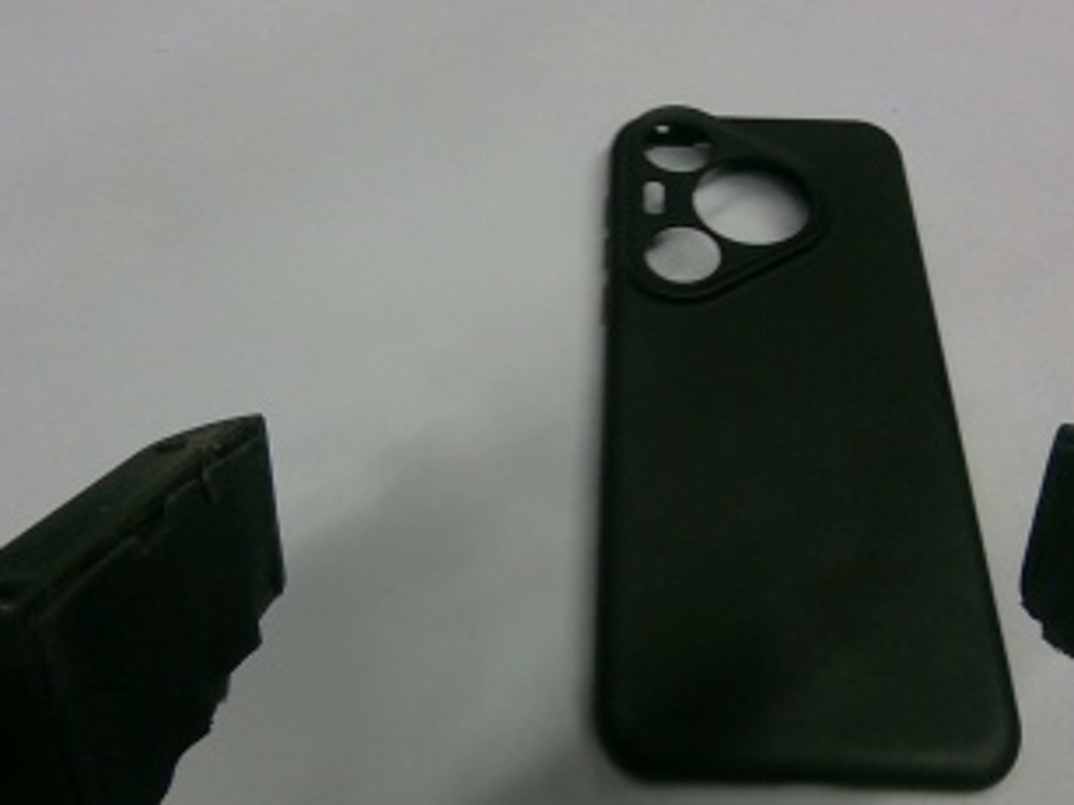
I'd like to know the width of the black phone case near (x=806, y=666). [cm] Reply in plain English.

The estimated width of the black phone case near (x=806, y=666) is 7.5cm.

